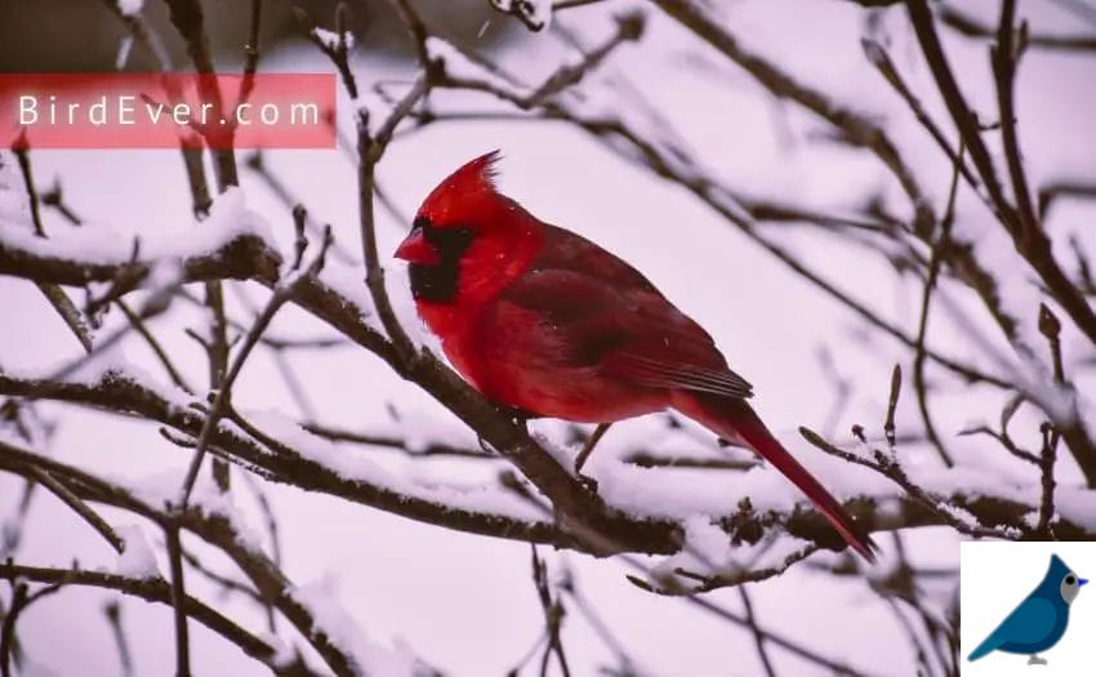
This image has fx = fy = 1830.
Give the depth of the red cardinal at (574, 325) relative to the camera. In inches, please. Roughly is fine. Number only.

27

What distance is point (10, 316) from the camera at, in inches? Roughly is fine. Number only.

28

So how far away from us is point (22, 59) in this picture, in inches? Roughly is fine. Number only.

28

Could you work out the distance between the red cardinal at (574, 325) and point (10, 316), in inches? Roughly is fine. Number only.

9

Could you estimate how far point (1088, 102) is from the camera, in inches? Roughly is fine. Number only.

28

how far away is point (593, 45) from the camera in this shot
In inches, please. Roughly is fine. Number only.

28

How far is point (593, 45) to point (1088, 102), in inches? Roughly is fine. Number only.

8

